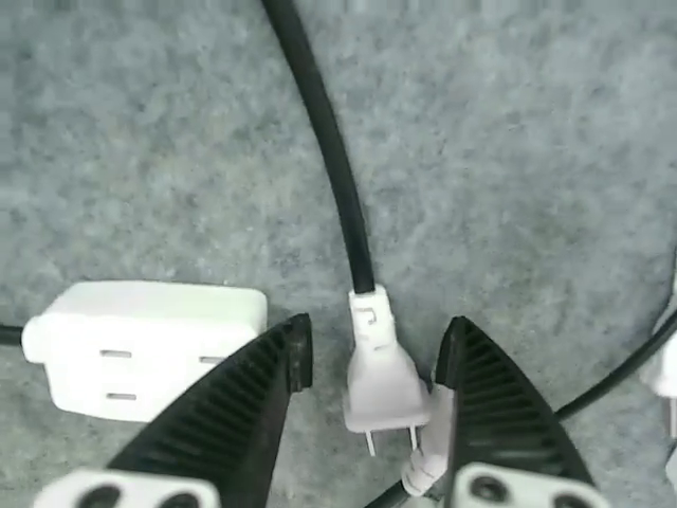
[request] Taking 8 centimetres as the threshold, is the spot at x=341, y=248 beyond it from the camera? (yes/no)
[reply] Yes.
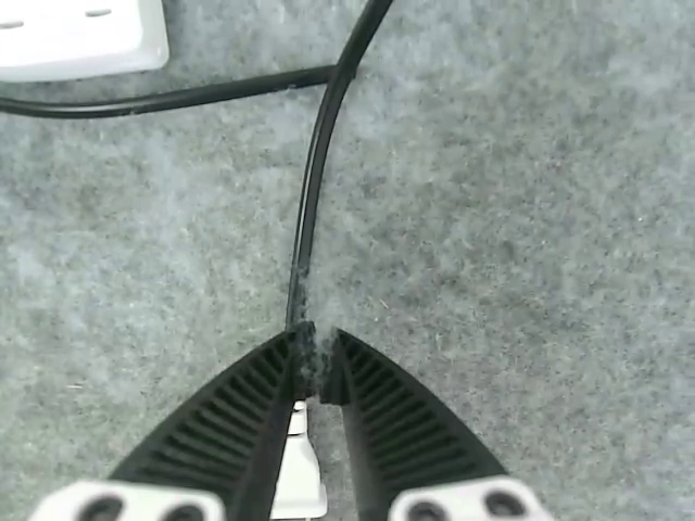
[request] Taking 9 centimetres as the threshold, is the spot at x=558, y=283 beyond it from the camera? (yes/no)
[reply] Yes.
